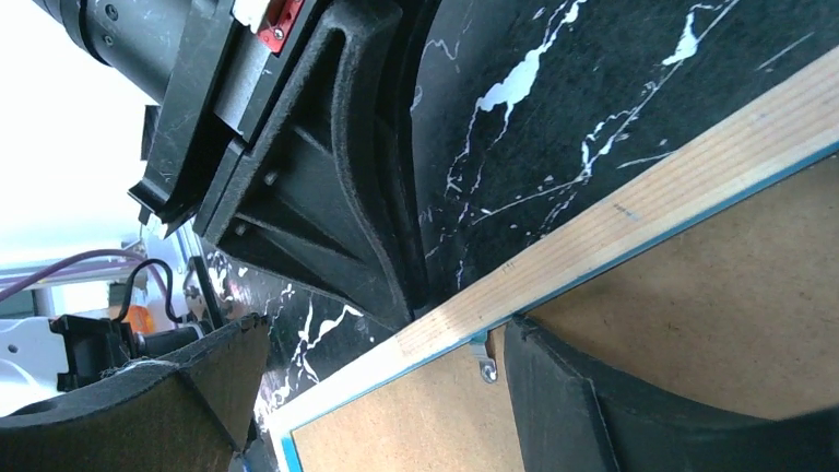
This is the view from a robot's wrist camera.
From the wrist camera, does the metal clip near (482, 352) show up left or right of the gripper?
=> Right
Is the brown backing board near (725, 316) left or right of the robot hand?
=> Right
